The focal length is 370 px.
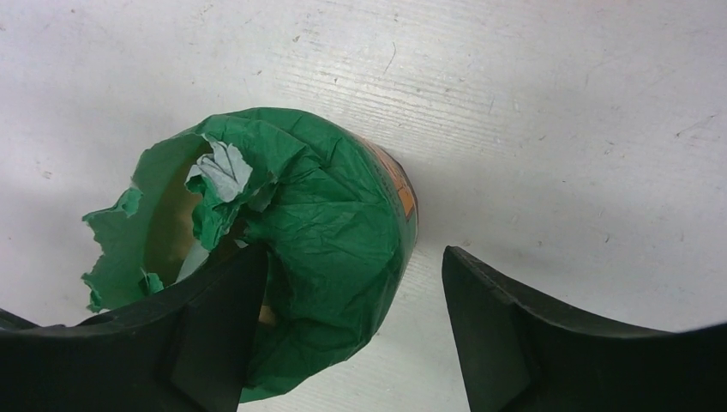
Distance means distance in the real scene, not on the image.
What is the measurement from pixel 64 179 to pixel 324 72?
23.6cm

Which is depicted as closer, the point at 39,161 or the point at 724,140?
the point at 724,140

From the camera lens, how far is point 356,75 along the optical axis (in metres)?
0.24

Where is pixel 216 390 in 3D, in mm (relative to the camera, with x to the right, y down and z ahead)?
(-38, 49, 97)

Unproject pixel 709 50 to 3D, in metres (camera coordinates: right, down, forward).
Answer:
(0.186, -0.083, 0.197)

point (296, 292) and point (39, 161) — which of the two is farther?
point (39, 161)

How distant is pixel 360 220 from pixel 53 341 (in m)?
0.09

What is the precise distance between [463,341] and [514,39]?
180 mm

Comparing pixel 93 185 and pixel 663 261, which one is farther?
pixel 93 185

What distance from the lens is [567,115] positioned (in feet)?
0.71

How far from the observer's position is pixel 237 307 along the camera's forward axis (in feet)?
0.37

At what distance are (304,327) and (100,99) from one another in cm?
27.0

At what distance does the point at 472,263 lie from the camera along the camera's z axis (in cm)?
11.8

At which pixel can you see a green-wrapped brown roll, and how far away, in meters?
(318,248), 0.125 meters

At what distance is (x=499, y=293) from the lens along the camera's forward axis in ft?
0.30

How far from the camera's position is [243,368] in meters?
0.12

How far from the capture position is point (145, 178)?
11.4 centimetres

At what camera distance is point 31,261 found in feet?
1.06
